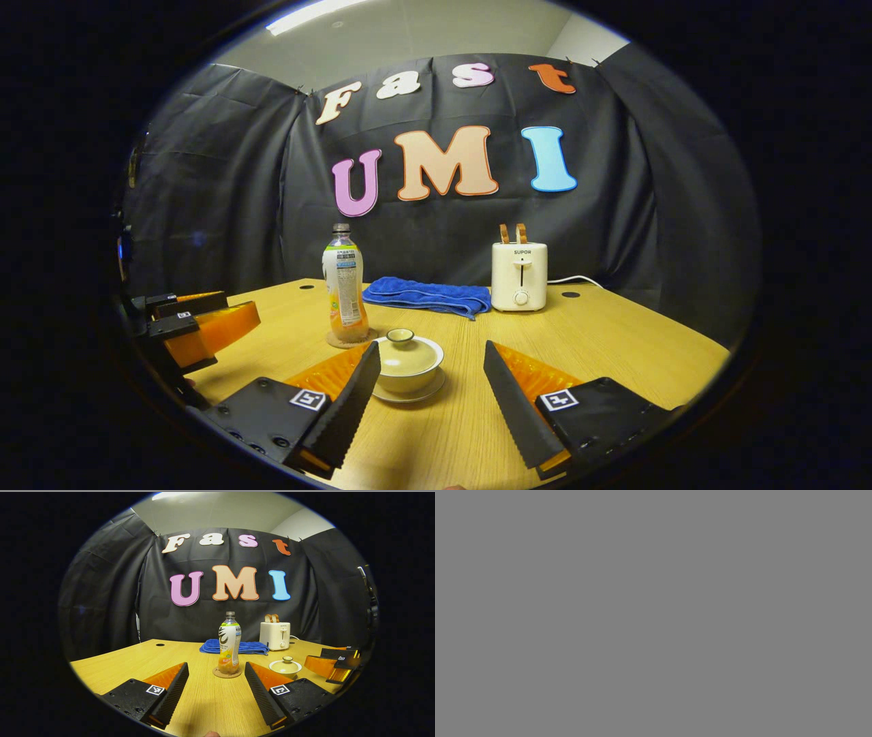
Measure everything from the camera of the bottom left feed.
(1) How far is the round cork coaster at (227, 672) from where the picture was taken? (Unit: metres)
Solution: It's about 0.265 metres away.
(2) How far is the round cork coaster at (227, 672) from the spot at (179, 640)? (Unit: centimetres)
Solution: They're about 59.5 centimetres apart.
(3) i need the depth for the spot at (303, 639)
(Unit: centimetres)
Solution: 65.9 centimetres.
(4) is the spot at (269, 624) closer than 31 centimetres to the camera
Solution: nope
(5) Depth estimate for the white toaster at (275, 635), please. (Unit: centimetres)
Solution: Roughly 45.2 centimetres.
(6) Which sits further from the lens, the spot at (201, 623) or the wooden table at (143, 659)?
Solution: Looks like the spot at (201, 623).
